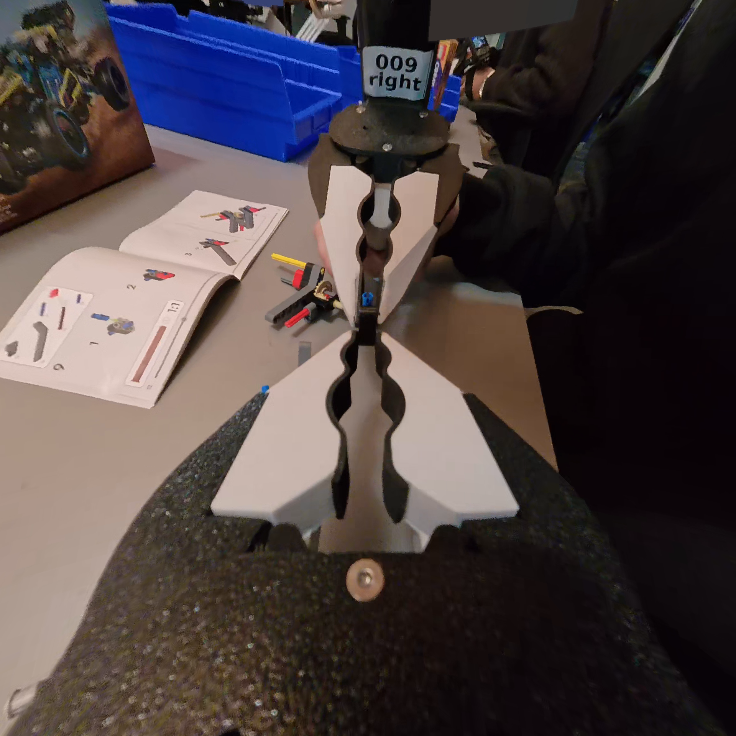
Q: Along the viewing direction, how far away is pixel [645, 515]? Measure in inches.
A: about 7.3 inches
Q: Report the point-to-point distance between pixel [4, 151] and the part-built assembly at [306, 293]. Measure in inches.
A: about 10.0 inches
Q: Need depth of pixel [36, 529] from the camera. Measure in inches.
A: about 5.4 inches
Q: At what distance from the camera does the open instruction booklet at [131, 310] appear? Measure in inches.
A: about 8.0 inches
Q: Find the depth of the part-built assembly at [306, 293]. Measure in inches.
A: about 9.7 inches
